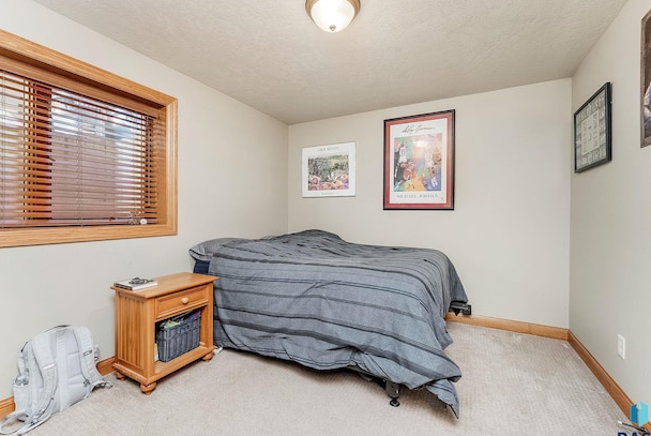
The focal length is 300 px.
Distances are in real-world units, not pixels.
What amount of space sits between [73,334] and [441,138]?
11.0ft

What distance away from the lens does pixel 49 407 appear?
5.04 feet

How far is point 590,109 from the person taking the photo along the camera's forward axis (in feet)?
7.06

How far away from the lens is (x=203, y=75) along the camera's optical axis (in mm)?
2544

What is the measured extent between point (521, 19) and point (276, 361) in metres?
2.77

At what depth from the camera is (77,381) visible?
1658mm

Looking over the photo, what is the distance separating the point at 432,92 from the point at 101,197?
2972mm

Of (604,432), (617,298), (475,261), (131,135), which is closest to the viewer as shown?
(604,432)

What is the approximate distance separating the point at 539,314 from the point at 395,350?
1.90 m

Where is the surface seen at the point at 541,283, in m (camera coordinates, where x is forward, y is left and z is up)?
(2.71, -1.96, -0.60)

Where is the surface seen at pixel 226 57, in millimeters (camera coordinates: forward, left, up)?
(2244, 754, 1221)

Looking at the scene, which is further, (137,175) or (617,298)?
(137,175)

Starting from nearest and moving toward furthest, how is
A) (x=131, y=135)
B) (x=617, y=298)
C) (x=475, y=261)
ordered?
(x=617, y=298) → (x=131, y=135) → (x=475, y=261)

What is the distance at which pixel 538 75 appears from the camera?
256 cm

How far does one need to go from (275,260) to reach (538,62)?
101 inches

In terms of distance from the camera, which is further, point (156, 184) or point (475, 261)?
point (475, 261)

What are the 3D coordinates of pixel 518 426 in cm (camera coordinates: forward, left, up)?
(150, -98, -106)

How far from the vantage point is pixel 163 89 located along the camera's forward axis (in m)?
2.37

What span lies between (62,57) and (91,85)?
0.22m

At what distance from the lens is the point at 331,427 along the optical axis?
1.48 metres

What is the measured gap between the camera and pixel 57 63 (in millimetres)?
1753

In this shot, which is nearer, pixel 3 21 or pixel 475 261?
pixel 3 21

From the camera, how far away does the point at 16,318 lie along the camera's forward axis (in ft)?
5.29
